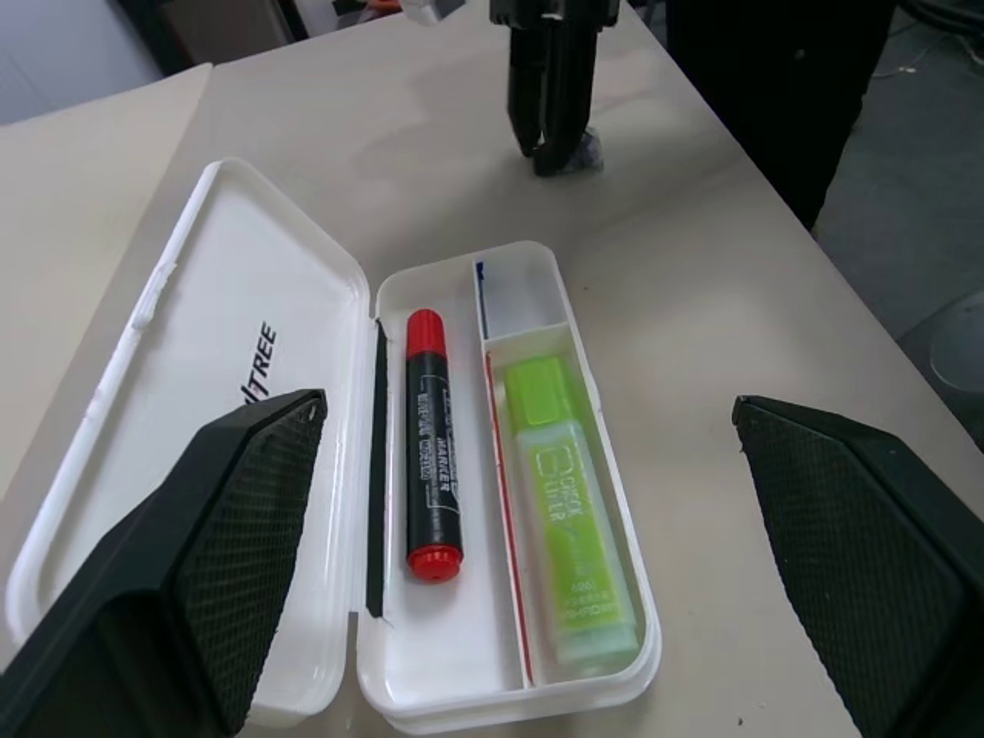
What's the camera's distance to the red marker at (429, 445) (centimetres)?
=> It's 22.4 cm away.
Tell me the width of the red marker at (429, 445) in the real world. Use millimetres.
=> Around 17 mm across.
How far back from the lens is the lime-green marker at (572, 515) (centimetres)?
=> Maybe 20.1 cm.
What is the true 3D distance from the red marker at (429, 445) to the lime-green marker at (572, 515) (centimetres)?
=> About 5.8 cm.
